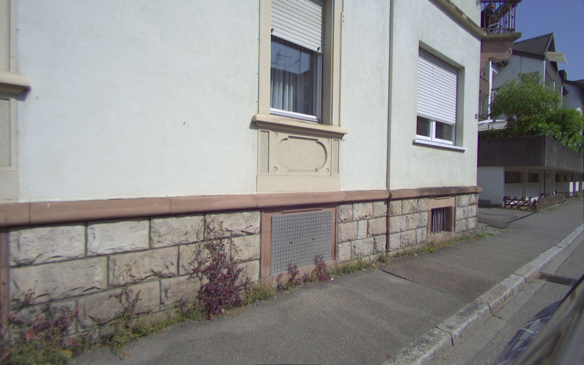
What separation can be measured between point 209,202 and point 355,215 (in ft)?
7.43

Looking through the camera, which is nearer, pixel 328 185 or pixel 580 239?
pixel 328 185

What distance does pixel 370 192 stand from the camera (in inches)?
176

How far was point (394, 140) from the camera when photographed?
497 cm

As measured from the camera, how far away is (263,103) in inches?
160

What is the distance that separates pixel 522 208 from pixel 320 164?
14.2 metres

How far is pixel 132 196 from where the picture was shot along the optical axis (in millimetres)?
2546

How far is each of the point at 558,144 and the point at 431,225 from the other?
44.5 feet

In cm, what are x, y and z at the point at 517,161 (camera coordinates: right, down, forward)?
(1047, -74, 1376)

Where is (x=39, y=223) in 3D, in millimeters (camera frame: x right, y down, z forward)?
(-1747, 304, 2126)

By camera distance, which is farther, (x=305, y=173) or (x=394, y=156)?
(x=394, y=156)

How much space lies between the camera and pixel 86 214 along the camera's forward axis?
2237mm

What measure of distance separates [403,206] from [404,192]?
25 cm

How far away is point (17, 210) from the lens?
2.01 m

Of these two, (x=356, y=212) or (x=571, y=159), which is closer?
(x=356, y=212)

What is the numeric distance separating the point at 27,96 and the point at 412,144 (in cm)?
515

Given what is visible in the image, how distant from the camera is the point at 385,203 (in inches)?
188

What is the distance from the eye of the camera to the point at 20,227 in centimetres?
207

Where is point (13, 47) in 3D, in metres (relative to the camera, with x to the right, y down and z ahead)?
(-1.86, -0.86, 2.05)

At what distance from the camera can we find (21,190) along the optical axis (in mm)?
2103

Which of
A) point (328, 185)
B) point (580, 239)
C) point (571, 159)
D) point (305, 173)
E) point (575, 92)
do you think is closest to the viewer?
point (305, 173)

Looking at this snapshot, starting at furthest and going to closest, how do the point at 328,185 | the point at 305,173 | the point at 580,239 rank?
the point at 580,239, the point at 328,185, the point at 305,173

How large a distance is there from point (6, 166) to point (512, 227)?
38.6ft
